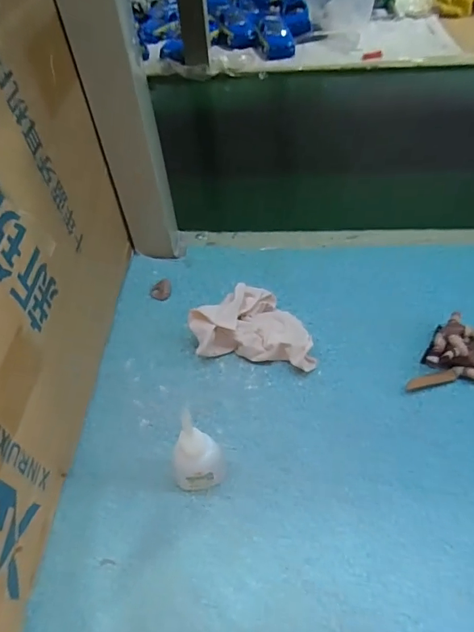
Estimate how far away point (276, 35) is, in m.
0.729
